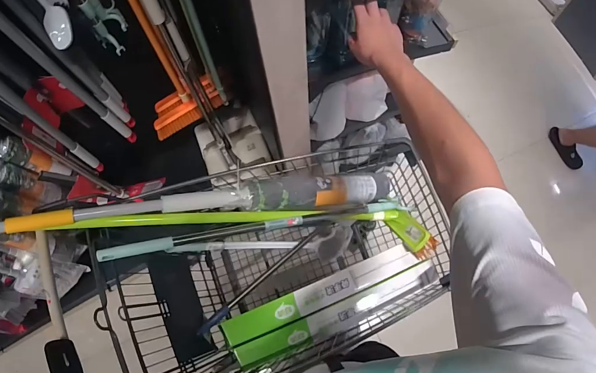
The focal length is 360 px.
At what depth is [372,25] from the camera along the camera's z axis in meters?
0.535

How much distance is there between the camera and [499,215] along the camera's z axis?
0.924ft

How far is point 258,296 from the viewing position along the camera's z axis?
1.036 meters

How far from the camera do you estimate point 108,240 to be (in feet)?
2.227

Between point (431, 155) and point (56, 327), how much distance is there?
0.701 m

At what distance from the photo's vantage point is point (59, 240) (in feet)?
3.250

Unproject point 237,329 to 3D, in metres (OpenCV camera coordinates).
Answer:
(-0.151, 0.341, 0.809)

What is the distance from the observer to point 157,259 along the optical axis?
2.625ft

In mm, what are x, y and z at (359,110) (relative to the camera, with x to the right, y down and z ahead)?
(175, -220, 1009)

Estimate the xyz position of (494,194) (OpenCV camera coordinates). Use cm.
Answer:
(18.3, 0.2, 30.0)

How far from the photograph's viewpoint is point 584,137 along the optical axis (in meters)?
1.445

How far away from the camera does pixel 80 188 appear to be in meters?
1.020

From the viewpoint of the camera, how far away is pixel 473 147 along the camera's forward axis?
35.0 centimetres
